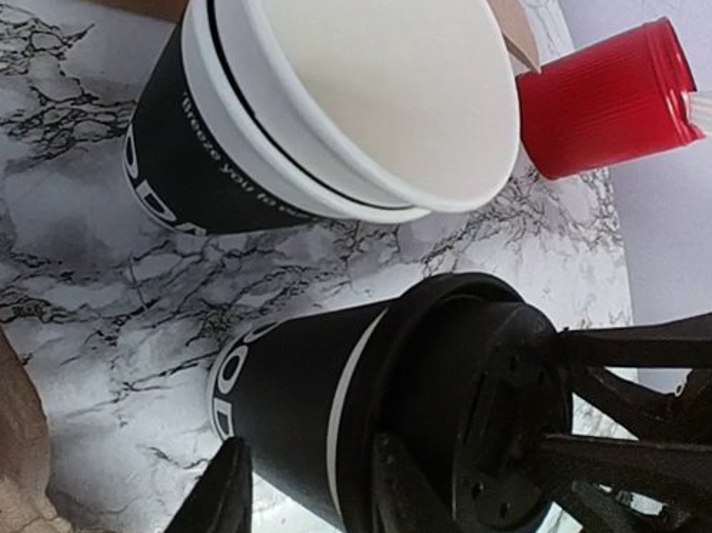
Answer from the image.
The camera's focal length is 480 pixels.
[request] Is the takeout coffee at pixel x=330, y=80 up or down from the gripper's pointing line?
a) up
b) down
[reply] a
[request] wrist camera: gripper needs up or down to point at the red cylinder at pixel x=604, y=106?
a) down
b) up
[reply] b
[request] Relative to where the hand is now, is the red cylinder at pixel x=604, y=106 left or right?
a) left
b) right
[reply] b
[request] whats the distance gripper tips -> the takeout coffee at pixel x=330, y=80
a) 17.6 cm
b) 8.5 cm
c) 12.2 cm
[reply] c
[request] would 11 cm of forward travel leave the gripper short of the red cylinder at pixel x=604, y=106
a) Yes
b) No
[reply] a
